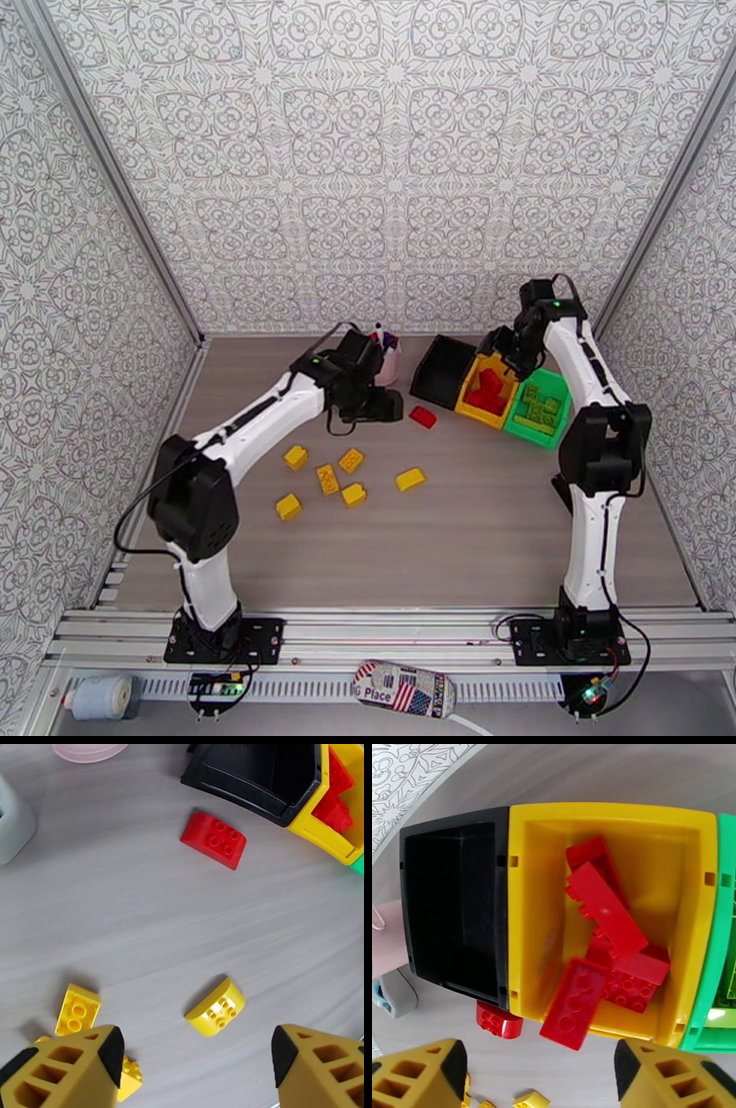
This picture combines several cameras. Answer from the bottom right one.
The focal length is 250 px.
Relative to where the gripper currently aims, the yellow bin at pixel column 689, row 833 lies 7.9 centimetres to the right and 7.9 centimetres up.
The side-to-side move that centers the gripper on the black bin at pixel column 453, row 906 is 9.9 centimetres to the left.
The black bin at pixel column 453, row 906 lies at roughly 25.8 centimetres from the camera.
